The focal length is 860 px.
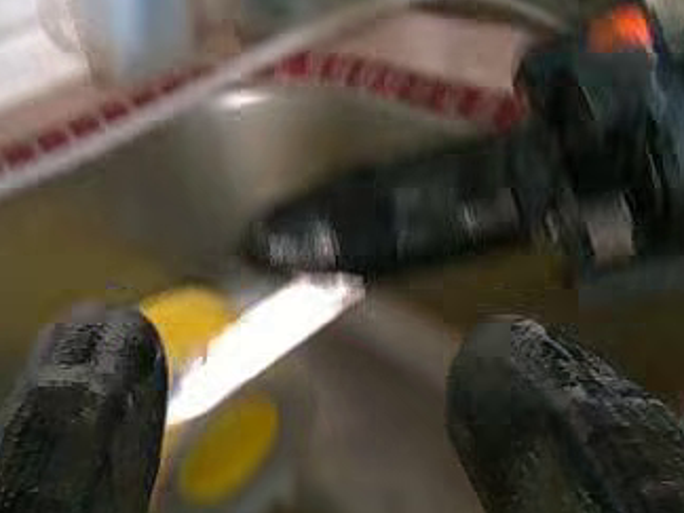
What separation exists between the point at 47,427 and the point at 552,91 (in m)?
0.14

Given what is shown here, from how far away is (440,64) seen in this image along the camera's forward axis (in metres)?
0.44

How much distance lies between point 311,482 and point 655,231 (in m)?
0.28

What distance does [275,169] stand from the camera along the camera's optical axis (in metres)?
0.49

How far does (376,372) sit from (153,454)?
1.276 ft

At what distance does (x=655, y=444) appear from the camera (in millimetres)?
74

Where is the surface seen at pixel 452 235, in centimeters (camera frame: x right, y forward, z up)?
(2.5, 19.8, 0.5)

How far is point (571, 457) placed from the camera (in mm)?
76

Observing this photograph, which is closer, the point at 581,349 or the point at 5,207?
the point at 581,349

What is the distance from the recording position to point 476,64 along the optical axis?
16.87 inches

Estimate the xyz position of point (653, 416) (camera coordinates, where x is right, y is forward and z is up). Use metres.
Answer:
(0.027, 0.078, -0.014)

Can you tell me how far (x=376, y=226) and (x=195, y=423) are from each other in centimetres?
19.9

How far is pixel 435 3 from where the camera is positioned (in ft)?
1.75

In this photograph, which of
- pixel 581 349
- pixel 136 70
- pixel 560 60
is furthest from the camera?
pixel 136 70

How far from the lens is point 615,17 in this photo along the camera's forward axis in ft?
0.57

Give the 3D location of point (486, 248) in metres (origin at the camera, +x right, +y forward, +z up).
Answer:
(0.032, 0.200, 0.002)

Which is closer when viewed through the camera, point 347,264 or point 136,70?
point 347,264

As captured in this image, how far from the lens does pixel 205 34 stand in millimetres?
498

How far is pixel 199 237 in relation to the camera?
1.612 feet

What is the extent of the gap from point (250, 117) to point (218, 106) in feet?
0.06

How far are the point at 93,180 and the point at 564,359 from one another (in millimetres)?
380

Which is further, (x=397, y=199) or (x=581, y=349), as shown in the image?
(x=397, y=199)

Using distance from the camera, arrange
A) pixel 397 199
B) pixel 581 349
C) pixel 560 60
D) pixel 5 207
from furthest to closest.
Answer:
pixel 5 207 → pixel 397 199 → pixel 560 60 → pixel 581 349
